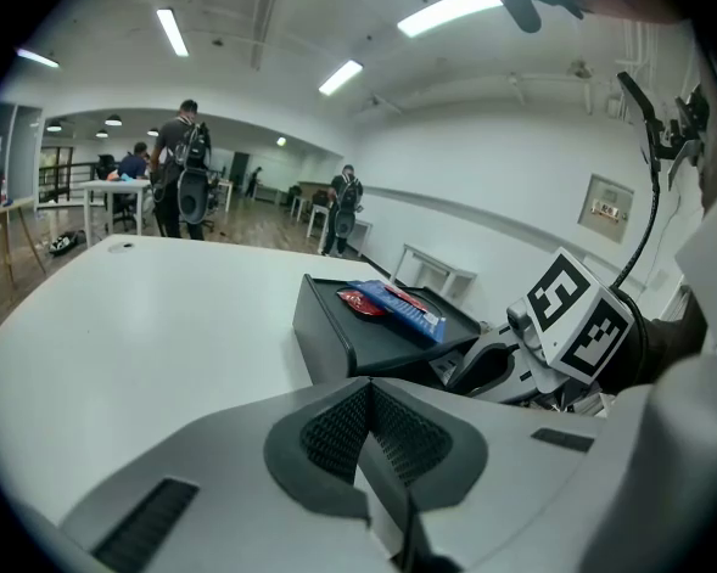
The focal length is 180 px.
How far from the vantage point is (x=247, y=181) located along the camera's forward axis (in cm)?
452.6

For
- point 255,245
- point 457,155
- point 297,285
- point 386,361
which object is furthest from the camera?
point 255,245

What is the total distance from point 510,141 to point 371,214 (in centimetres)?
257.8

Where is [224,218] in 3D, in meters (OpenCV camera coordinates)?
(-2.788, -1.417, 3.268)

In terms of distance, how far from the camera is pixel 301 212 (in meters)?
5.192

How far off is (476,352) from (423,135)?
350.3 centimetres

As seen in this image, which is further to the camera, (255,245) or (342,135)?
(342,135)

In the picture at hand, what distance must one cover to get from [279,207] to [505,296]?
597.0 cm

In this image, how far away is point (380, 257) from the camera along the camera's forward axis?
130.48 inches

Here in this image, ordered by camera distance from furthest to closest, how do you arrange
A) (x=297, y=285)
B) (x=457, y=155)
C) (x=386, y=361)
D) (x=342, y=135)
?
1. (x=342, y=135)
2. (x=457, y=155)
3. (x=297, y=285)
4. (x=386, y=361)

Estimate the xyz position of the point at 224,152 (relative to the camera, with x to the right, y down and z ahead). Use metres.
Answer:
(-3.582, -3.546, 3.679)

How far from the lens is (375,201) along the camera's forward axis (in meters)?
3.417

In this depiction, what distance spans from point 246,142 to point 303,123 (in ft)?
5.675

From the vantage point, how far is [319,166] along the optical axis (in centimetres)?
498.0

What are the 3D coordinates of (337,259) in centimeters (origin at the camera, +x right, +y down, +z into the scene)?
(-6.8, -8.8, 60.1)

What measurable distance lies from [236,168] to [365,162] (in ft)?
12.062

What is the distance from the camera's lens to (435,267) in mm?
1930

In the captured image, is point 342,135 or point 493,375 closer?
point 493,375

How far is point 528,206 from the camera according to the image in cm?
139.7

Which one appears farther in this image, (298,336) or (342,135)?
(342,135)

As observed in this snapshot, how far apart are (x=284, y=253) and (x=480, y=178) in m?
2.460

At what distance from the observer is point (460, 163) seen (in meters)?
1.980

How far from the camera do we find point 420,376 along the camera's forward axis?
0.211 meters
